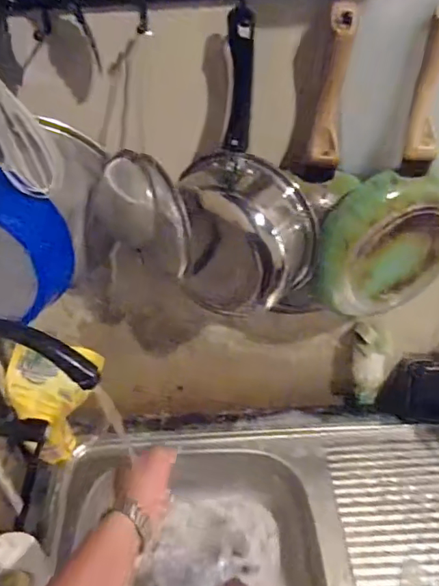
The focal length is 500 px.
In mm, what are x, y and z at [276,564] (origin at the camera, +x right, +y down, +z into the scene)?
(96, 459, 867)

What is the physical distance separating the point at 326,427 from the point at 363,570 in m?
0.225

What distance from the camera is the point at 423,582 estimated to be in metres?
0.754

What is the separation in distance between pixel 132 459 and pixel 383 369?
46.0 cm

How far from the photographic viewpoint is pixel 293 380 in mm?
950

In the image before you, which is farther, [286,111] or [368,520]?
[368,520]

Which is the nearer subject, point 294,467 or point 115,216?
point 115,216

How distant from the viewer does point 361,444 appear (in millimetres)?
892

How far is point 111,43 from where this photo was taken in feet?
1.635

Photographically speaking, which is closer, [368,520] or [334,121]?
[334,121]

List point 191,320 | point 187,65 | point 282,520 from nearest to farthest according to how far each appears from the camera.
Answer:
point 187,65 < point 191,320 < point 282,520

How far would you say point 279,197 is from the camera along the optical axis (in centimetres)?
57.0

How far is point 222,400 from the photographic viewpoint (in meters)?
0.959

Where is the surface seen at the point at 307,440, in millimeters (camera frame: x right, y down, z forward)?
(154, 259, 890)

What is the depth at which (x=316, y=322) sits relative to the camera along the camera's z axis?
2.767 ft

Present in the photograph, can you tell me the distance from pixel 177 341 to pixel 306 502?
1.091 feet

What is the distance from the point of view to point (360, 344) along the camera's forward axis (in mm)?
825

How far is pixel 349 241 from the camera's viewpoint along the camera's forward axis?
1.874 feet

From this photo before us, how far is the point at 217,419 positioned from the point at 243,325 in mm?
218

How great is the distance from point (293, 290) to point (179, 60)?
293mm

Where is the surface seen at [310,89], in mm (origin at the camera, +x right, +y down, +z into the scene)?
(103, -231, 557)

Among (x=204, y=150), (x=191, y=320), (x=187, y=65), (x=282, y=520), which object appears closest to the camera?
(x=187, y=65)

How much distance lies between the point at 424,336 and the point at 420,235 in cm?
33.2
